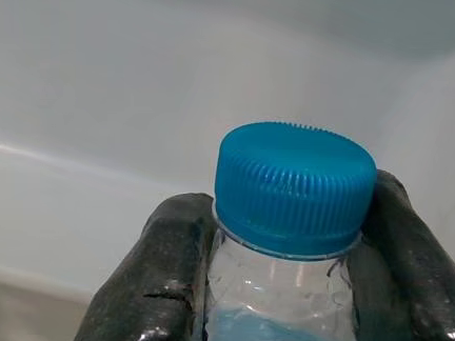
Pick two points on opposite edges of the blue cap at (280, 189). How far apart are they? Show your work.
Real span ≈ 2.8 cm
Edge pixels: (215, 177), (367, 206)
Span in the image = sqrt((367 - 215)^2 + (206 - 177)^2) = 155 px
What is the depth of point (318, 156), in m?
0.075
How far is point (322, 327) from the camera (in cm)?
8.1
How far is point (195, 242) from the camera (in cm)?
7.0
